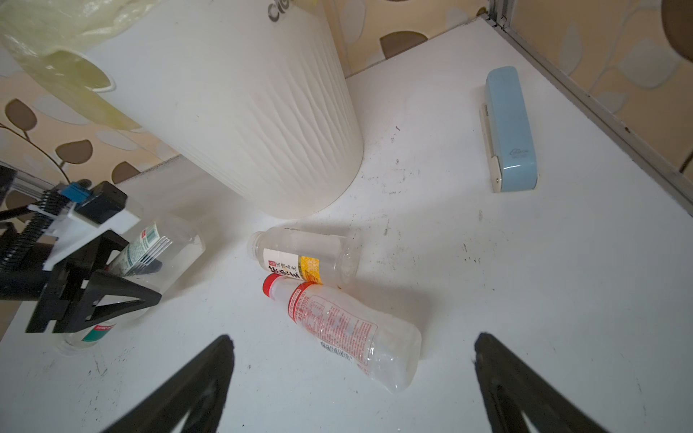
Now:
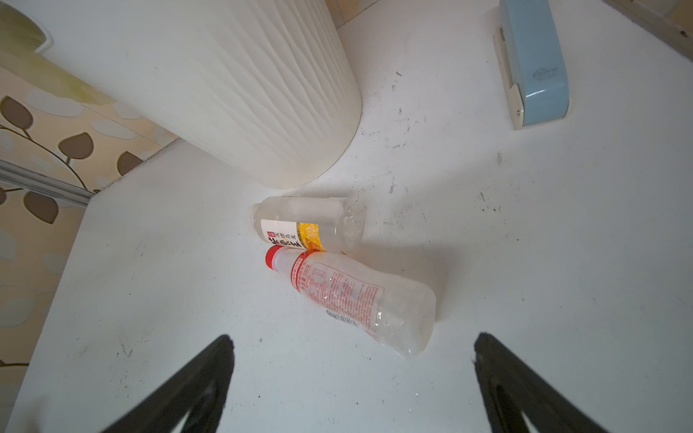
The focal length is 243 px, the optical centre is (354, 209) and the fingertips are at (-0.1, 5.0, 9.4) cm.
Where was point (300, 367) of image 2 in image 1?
[288, 396]
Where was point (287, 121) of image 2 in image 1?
[299, 164]
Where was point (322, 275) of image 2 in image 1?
[320, 308]
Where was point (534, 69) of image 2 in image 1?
[510, 148]
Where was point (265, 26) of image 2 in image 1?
[294, 90]
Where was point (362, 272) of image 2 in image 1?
[357, 308]
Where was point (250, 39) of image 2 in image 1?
[280, 100]
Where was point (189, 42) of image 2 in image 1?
[230, 99]
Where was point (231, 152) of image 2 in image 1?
[244, 184]
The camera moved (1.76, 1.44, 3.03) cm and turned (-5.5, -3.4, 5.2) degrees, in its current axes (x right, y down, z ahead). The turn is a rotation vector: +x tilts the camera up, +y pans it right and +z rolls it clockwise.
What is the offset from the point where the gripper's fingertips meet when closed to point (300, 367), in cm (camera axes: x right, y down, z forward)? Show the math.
In image 1: (288, 396)
Lens distortion: small, but non-square pixels can throw off triangulation
Estimated depth ≈ 26.2 cm
Right of the camera ≈ -5.9 cm
Down from the camera ≈ 15.9 cm
Offset = (right, down, depth) - fingertips = (-5.9, 15.9, 26.2) - (-0.1, 5.0, 9.4) = (-5.8, 10.9, 16.8) cm
If I closed now, would that point be between the fingertips? no
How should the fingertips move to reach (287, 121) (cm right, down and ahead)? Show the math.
In image 1: (299, 164)
Lens distortion: small, but non-square pixels can throw off triangulation
Estimated depth ≈ 26.1 cm
Right of the camera ≈ -7.3 cm
Down from the camera ≈ -8.9 cm
Offset = (right, down, depth) - fingertips = (-7.3, -8.9, 26.1) - (-0.1, 5.0, 9.4) = (-7.2, -13.9, 16.7) cm
If I closed now, would that point be between the fingertips? no
